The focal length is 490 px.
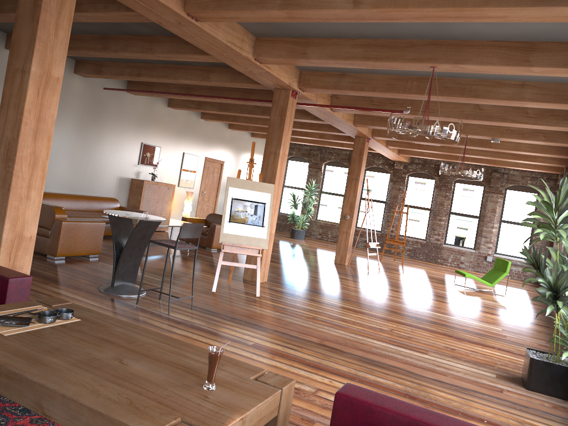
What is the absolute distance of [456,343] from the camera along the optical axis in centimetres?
600

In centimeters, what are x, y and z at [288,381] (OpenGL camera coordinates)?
(2, -95, -244)

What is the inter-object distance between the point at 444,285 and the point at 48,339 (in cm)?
999

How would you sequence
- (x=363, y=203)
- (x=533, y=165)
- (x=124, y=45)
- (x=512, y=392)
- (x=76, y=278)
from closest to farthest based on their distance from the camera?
(x=512, y=392), (x=76, y=278), (x=124, y=45), (x=533, y=165), (x=363, y=203)

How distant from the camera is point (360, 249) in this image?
16447 millimetres

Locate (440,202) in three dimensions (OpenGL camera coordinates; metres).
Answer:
(4.95, -0.38, -15.51)

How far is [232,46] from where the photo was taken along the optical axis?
588 centimetres

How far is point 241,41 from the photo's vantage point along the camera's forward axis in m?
6.03

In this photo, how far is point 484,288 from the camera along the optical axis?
11.8 metres

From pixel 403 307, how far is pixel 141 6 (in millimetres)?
5673

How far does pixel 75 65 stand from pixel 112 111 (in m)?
1.36

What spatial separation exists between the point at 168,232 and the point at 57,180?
3.25 meters

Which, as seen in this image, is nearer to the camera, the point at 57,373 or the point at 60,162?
the point at 57,373

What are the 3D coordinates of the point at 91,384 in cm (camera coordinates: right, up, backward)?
(-80, -81, -205)

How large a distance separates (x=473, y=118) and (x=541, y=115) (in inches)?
38.0

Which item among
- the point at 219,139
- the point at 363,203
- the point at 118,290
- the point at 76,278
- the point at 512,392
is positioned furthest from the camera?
the point at 363,203

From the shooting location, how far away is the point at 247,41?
6173 mm

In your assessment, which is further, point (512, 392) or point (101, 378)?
point (512, 392)

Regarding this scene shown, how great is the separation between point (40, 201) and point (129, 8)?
2.48 m

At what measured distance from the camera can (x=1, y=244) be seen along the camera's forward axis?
3.72m

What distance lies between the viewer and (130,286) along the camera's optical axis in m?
5.77

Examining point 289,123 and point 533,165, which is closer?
point 289,123

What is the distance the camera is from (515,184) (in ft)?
47.9
